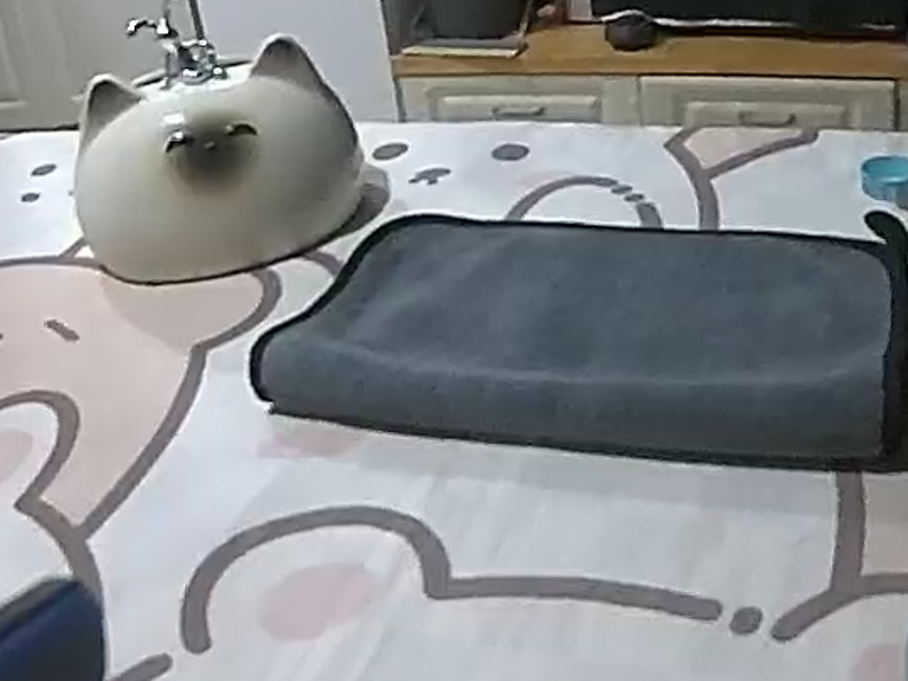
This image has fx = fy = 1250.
Q1. Compare the white ceramic cat-shaped bowl at pixel <217, 175> with the grey towel at pixel <759, 348>: which one is closer to the camera?
A1. Going with the grey towel.

Q2. The white ceramic cat-shaped bowl at pixel <217, 175> — real length (mm)?
A2. Best guess, 174 mm.

Q3. check: width of the white ceramic cat-shaped bowl at pixel <217, 175> < 50 mm? Yes or no?
A3. No.

